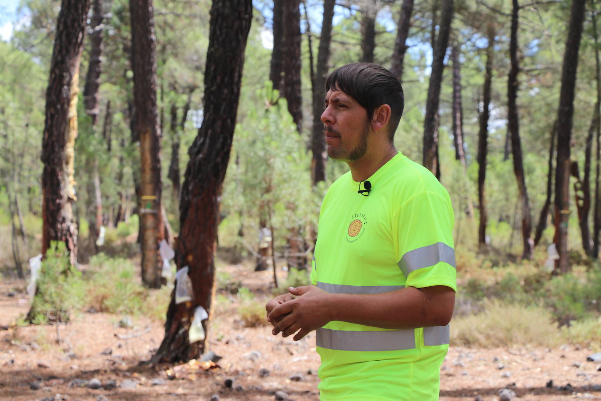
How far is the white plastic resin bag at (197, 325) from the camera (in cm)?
550.8
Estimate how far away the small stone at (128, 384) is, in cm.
500.8
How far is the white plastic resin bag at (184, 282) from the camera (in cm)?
541.0
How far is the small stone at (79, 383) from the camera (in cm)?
498.4
